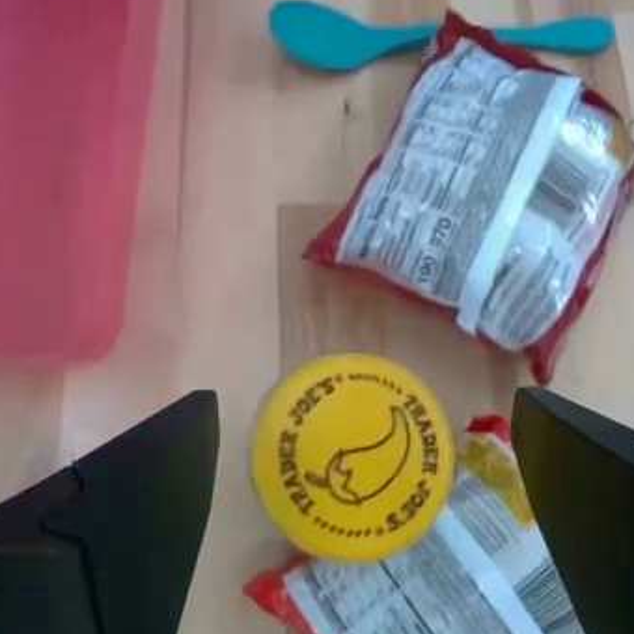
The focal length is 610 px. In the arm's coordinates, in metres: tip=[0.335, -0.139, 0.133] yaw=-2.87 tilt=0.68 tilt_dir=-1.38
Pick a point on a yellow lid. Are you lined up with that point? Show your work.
Yellow lid: at (355, 457)
Going straight down, the gripper lands at: (357, 438)
Gap right in the picture ≈ 0.000 m
Gap up in the picture ≈ -0.005 m
Picture right, in the arm's axes = (cos(yaw), sin(yaw)) = (cos(-2.87), sin(-2.87)) = (-0.963, -0.268)
Picture up, in the arm's axes = (-sin(yaw), cos(yaw)) = (0.268, -0.963)
Move = gap right * picture right + gap up * picture up = 0.000 * (-0.963, -0.268) + (-0.005) * (0.268, -0.963) = (-0.001, 0.005) m
Target = tip + move = (0.335, -0.139) + (-0.001, 0.005) = (0.334, -0.134) m
Distance to move = sqrt((-0.001)^2 + 0.005^2) = 0.005 m
Lined up (within 0.02 m)? 0.005 < 0.02, so yes
